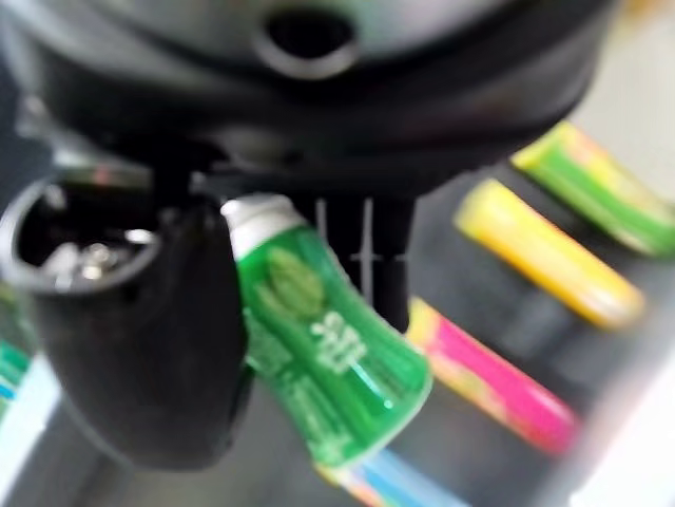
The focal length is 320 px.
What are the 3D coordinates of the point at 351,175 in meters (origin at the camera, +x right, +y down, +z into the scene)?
(0.003, -0.020, 0.071)

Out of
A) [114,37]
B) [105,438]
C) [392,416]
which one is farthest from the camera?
[392,416]

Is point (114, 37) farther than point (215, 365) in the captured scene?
No

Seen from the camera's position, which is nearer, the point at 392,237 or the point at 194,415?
the point at 194,415

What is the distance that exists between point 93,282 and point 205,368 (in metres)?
0.028

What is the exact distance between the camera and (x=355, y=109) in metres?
0.051

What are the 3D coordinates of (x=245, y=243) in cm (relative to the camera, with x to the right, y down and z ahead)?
(-2.8, -0.6, 9.6)

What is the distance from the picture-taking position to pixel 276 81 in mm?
48

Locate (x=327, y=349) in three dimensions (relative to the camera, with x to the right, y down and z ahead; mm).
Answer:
(-3, 25, 92)

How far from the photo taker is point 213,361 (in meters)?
0.070

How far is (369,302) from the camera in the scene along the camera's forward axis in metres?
0.164

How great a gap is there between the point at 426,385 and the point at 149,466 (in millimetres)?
74

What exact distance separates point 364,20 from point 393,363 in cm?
8.2

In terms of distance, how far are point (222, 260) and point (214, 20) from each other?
0.137ft

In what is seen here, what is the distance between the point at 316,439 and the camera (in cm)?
9.3

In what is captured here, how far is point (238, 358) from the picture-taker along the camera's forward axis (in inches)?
3.12

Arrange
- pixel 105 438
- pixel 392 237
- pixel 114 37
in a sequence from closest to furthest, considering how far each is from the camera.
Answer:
pixel 114 37, pixel 105 438, pixel 392 237

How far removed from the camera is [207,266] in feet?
0.210

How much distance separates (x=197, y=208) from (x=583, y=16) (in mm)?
67

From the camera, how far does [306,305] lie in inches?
3.70

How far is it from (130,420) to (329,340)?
50 millimetres

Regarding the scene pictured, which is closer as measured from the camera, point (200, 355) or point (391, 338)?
point (200, 355)

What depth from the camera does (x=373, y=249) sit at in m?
0.151
